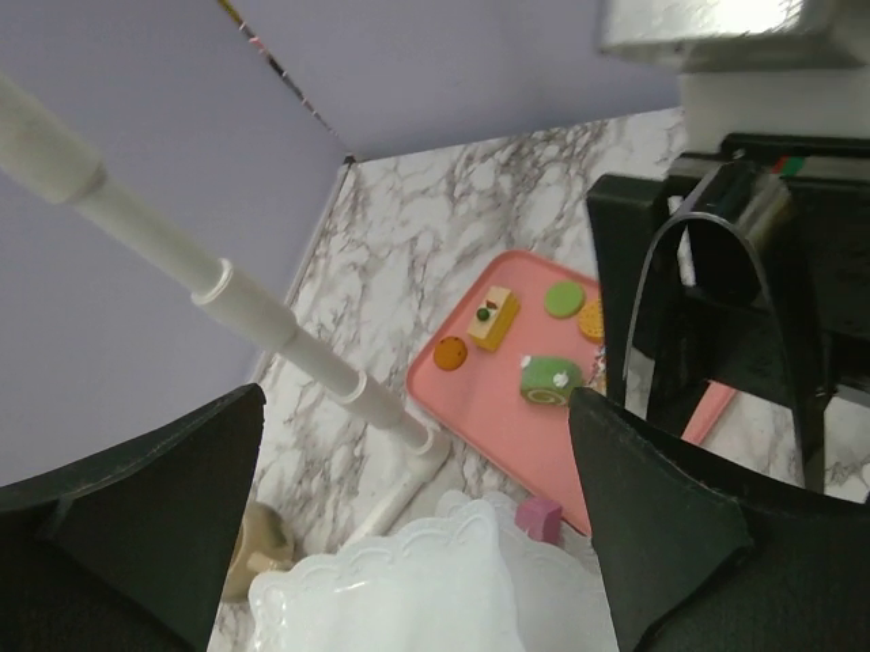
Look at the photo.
> If horizontal pixel positions are counted from the image's left edge, is the green roll's value larger or smaller than the gripper's?
larger
> To come at the green roll from its side facing away from the gripper, should you approach it from its left or right, in the camera's view?
right
